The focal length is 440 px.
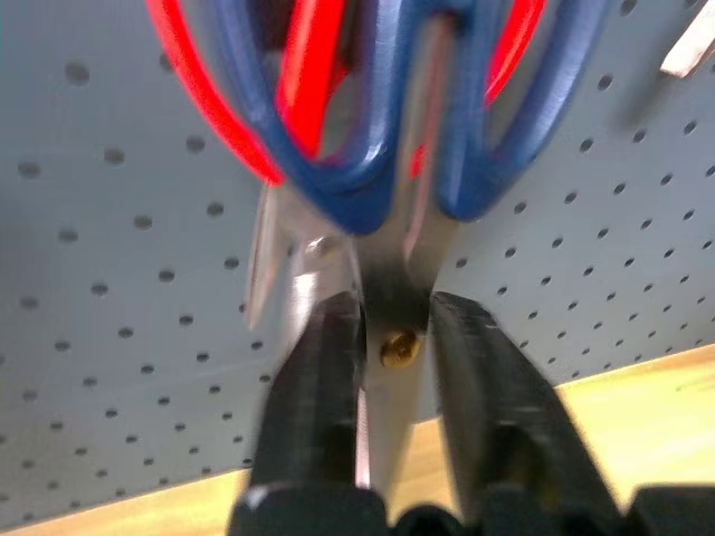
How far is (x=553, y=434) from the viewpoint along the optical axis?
6.8 centimetres

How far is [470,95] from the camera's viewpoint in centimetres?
8.1

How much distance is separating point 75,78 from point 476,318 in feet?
0.434

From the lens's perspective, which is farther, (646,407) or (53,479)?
(646,407)

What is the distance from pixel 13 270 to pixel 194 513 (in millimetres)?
175

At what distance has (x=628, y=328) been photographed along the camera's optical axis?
280mm

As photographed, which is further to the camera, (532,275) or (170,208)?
(532,275)

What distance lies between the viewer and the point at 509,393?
0.240 ft

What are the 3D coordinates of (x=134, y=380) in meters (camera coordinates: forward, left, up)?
(0.213, 0.109, -0.053)

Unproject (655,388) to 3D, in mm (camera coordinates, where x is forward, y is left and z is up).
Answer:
(296, -203, -80)

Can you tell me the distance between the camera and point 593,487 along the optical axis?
6.0 centimetres

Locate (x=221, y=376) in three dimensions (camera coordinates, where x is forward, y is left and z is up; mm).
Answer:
(224, 69, -54)

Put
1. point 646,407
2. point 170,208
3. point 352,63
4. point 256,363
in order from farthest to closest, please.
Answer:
point 646,407, point 256,363, point 170,208, point 352,63

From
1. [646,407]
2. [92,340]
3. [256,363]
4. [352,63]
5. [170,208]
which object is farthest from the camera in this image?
[646,407]

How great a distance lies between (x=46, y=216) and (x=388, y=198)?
13.3cm

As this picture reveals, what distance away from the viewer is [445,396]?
0.290ft

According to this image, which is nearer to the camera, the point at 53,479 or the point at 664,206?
the point at 664,206

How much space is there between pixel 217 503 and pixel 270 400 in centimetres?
23.4

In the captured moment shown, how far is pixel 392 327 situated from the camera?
4.13 inches

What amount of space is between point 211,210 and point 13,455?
18.6 centimetres

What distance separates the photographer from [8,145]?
0.136m

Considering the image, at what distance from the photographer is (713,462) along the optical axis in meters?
0.256

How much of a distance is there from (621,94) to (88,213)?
0.674 feet
